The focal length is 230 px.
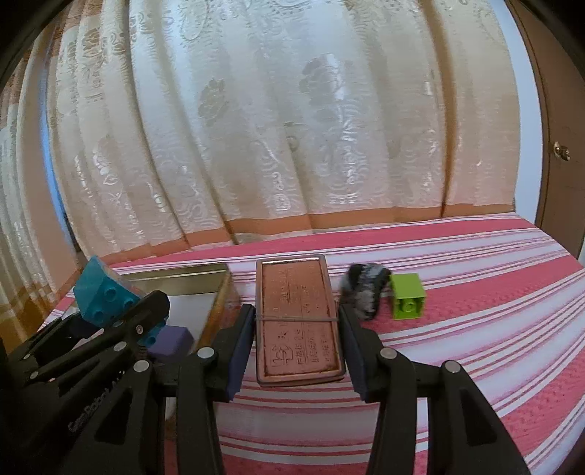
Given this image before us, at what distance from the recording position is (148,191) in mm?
346

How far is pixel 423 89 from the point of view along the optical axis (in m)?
0.25

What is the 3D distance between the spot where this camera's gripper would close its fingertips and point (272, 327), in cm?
2.5

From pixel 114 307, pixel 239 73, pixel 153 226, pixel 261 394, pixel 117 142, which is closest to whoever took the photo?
pixel 114 307

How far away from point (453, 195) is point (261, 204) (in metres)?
0.37

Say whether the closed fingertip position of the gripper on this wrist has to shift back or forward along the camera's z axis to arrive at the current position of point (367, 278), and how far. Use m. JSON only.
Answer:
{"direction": "forward", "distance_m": 0.101}

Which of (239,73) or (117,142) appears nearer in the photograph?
(239,73)

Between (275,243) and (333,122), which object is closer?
(333,122)

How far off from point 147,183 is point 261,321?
0.38 metres

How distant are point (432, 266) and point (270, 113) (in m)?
0.32

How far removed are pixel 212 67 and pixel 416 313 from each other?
44.3 cm

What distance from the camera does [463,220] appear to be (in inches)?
14.03

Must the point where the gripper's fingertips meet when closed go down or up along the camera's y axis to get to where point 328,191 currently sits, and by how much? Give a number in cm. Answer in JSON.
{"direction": "up", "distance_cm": 13.9}

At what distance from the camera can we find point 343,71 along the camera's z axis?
0.25 metres

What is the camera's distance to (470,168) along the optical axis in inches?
12.32

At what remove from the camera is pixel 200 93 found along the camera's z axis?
29.4cm

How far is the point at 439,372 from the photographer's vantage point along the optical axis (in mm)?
63

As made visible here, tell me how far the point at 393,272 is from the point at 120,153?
50.2 centimetres

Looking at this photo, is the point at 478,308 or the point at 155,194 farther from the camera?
the point at 155,194

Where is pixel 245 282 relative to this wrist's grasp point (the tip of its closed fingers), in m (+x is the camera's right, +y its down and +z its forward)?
(-0.070, 0.007, 0.177)

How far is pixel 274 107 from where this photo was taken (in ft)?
0.96

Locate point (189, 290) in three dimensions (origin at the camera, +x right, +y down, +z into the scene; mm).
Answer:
(-142, 53, 279)

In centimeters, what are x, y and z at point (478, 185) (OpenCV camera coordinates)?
(37.8, -13.8, 33.5)

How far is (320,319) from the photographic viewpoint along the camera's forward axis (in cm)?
10.9

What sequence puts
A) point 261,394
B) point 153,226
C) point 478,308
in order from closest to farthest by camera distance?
point 261,394, point 478,308, point 153,226

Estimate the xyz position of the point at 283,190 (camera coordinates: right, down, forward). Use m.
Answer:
(-0.019, -0.100, 0.361)

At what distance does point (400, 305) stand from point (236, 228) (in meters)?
0.32
